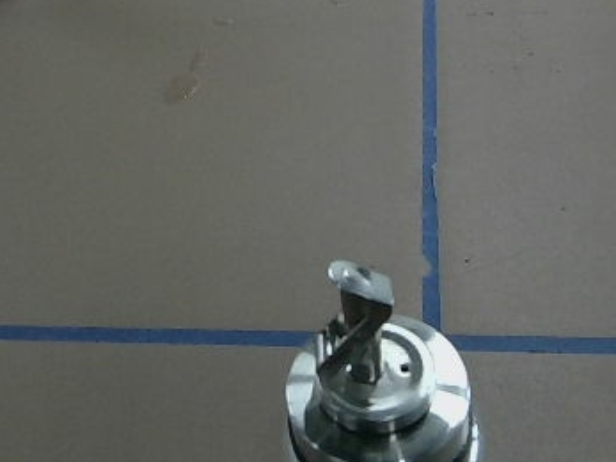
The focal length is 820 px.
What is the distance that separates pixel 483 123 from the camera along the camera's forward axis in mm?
560

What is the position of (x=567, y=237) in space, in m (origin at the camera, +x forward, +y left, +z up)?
(0.482, -0.152, -0.003)

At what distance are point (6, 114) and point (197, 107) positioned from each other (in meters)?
0.147

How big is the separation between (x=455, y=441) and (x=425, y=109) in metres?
0.384

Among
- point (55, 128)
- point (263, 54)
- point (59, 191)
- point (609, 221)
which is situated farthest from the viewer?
point (263, 54)

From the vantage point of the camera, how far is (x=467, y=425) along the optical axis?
0.226 m

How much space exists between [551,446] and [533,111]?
255 millimetres

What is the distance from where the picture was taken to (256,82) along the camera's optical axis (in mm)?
617

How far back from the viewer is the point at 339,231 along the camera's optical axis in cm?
50.2

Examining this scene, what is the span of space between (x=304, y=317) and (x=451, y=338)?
8.1 centimetres

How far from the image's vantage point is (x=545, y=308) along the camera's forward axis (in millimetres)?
449

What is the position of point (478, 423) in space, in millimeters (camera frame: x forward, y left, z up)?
(405, -83, -93)

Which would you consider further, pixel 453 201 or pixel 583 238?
pixel 453 201

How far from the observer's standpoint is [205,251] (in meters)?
0.500

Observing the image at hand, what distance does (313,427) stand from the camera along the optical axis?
0.732 ft

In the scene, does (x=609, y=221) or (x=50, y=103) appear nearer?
(x=609, y=221)

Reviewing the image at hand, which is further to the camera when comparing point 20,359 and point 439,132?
point 439,132

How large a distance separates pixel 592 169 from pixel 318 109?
19.2 cm

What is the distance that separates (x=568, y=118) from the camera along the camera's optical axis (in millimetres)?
556

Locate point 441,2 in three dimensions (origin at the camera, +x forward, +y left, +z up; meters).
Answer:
(0.672, -0.111, 0.189)

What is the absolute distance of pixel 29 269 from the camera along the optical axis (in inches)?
19.84

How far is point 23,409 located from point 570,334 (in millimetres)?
288

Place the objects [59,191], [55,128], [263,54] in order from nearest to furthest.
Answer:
1. [59,191]
2. [55,128]
3. [263,54]
